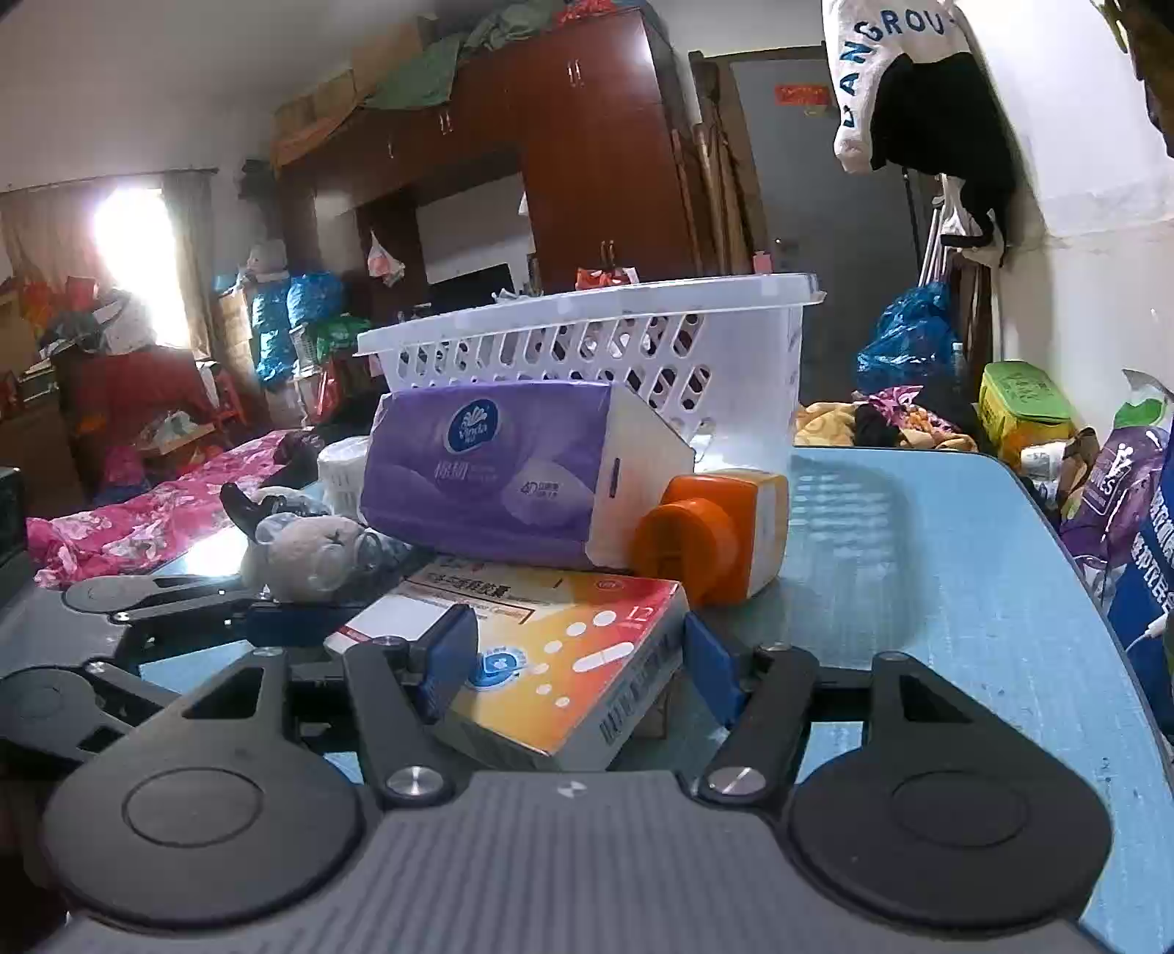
Query: If a person has spotted the orange bottle at (715,534), is looking rightward in the picture the right advice for finding the purple tissue pack at (511,472)?
Result: No.
Query: Pushing the orange bottle at (715,534) over toward the purple tissue pack at (511,472): left or right, camera view?
Result: Left.
